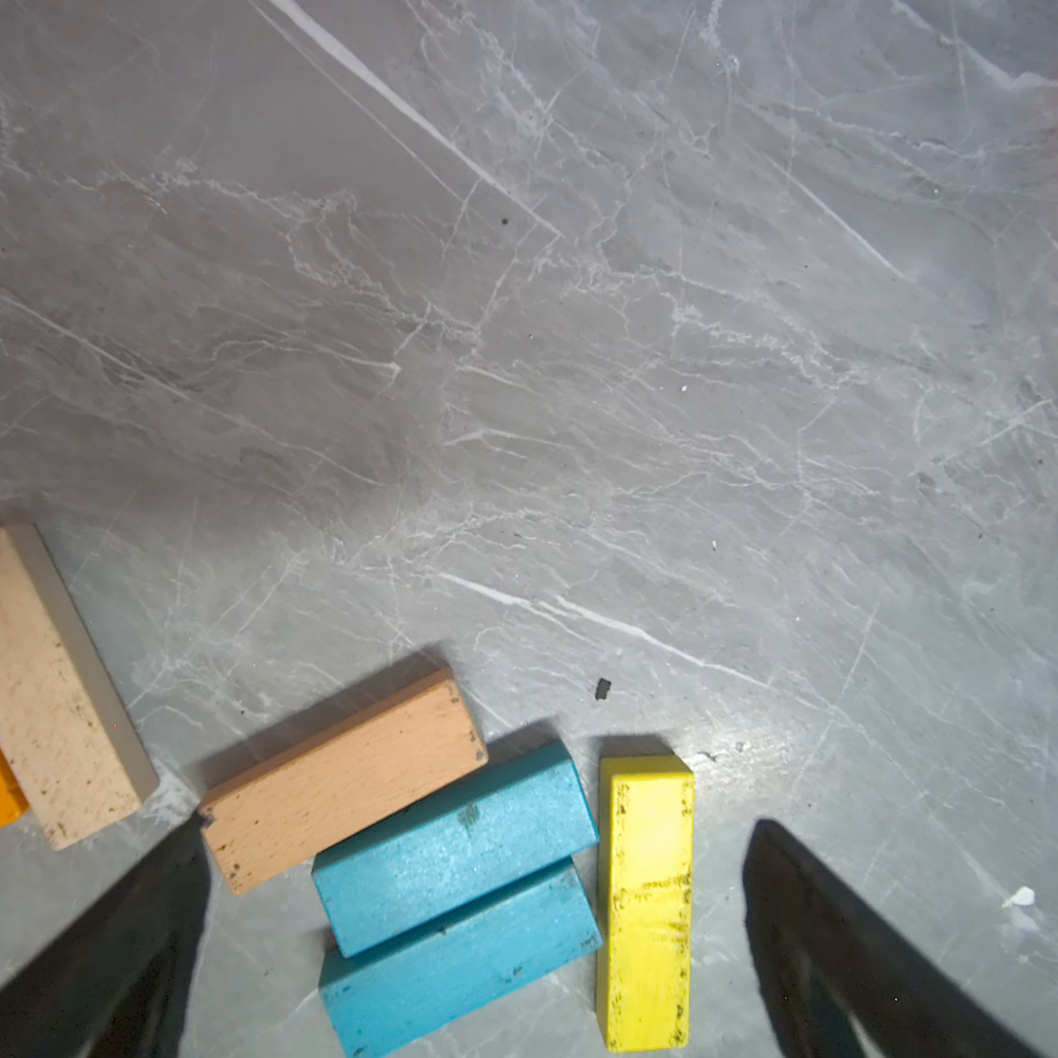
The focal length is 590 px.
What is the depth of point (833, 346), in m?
0.211
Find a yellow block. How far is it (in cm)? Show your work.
Pixel: (644, 784)
Opposite edges: (600, 903), (692, 904)
Span in the image = sqrt((692 - 600)^2 + (904 - 903)^2) = 92 px
Real span: about 3.2 cm
Distance from the camera = focal length * real span / span in the image = 590 * 3.2 / 92 = 20.5 cm
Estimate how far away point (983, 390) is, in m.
0.217
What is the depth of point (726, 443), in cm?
20.8
